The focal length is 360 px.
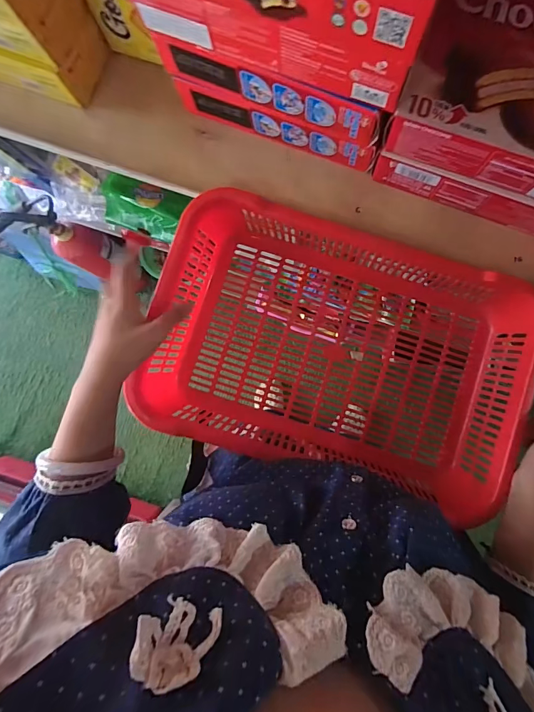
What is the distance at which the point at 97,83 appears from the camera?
0.47 meters

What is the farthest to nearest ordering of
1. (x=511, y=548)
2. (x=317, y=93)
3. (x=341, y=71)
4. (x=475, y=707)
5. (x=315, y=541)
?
1. (x=511, y=548)
2. (x=317, y=93)
3. (x=341, y=71)
4. (x=315, y=541)
5. (x=475, y=707)

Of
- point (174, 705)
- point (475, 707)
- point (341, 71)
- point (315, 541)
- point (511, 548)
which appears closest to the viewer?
point (174, 705)

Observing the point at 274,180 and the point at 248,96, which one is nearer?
the point at 248,96

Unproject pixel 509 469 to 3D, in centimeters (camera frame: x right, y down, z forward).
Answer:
(28.2, 12.7, 39.0)

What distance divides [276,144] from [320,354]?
0.29m

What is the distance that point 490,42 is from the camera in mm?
313

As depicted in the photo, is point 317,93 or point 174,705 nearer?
point 174,705

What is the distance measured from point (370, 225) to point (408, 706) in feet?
1.41

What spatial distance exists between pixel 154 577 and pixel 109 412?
20.9 cm

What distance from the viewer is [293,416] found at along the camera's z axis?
526 millimetres

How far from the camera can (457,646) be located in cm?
20.9

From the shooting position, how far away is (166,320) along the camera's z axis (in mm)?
406

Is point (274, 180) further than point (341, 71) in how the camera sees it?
Yes

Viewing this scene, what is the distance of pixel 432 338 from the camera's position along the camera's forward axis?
491 millimetres

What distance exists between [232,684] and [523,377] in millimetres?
411

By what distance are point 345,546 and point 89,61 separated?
60.7cm

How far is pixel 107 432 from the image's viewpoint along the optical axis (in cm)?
38.6

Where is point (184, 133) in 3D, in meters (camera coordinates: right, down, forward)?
(-0.099, -0.287, 0.452)

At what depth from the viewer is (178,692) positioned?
0.17 meters

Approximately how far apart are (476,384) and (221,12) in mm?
512

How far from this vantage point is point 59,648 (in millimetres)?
173

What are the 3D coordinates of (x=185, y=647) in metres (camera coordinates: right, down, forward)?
(-0.033, 0.127, 0.177)
